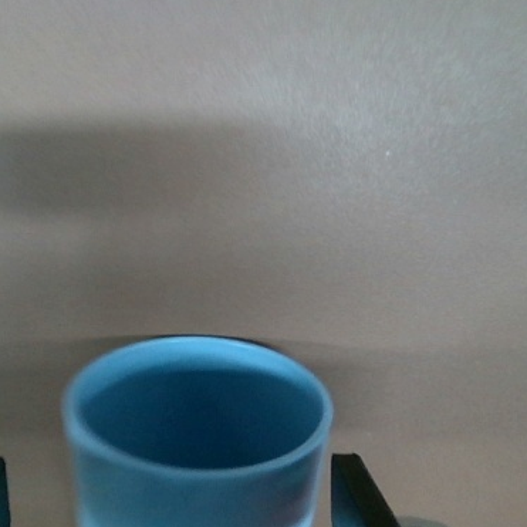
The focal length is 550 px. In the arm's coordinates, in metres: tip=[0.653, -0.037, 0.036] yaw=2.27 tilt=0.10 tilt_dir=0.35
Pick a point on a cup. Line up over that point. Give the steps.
Cup: pixel (198, 433)
Spot straight below the gripper: (170, 465)
Gap right in the image ≈ 0.006 m
Gap up in the image ≈ -0.005 m (measured in the arm's xy plane; from this camera angle, the point appears above the landing spot)
Image right, in the arm's axes = (cos(yaw), sin(yaw)) = (cos(2.27), sin(2.27)) = (-0.644, 0.765)
Image up, in the arm's axes = (-sin(yaw), cos(yaw)) = (-0.765, -0.644)
Move = gap right * image right + gap up * image up = 0.006 * (-0.644, 0.765) + (-0.005) * (-0.765, -0.644) = (0.000, 0.008) m
New position = tip + move = (0.653, -0.037) + (0.000, 0.008) = (0.653, -0.029) m
Distance to move = sqrt(0.000^2 + 0.008^2) = 0.008 m
Lined up before moving (within 0.02 m)? 0.008 < 0.02, so yes
